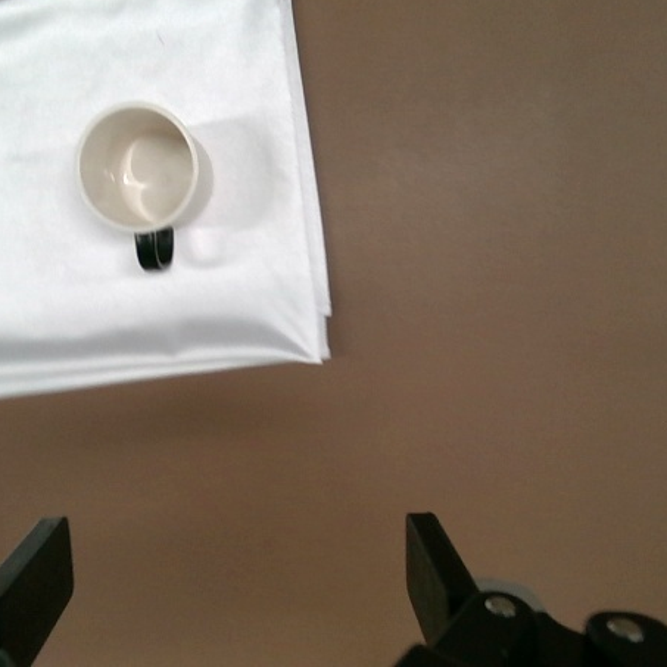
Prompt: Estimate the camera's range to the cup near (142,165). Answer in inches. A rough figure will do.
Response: 20

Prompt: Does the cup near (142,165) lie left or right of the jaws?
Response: left

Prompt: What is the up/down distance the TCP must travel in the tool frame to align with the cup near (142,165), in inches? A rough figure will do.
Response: up 6

